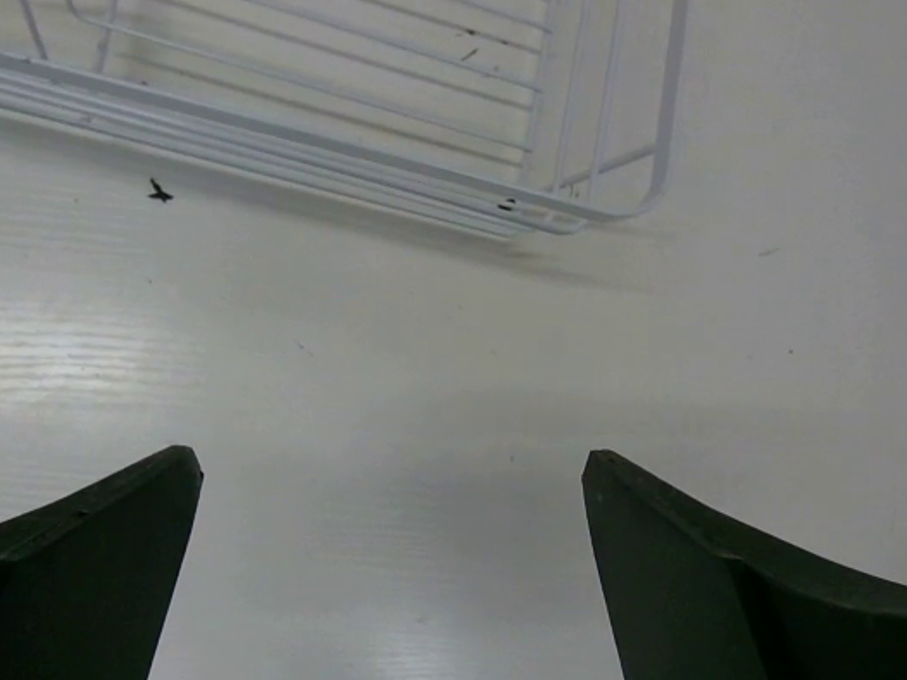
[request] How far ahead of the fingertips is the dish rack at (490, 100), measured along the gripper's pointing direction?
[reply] 245 millimeters
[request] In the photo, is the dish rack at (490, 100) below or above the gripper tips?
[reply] above
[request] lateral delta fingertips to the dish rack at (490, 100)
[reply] 42 millimeters right
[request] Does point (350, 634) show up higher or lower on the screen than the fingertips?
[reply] lower
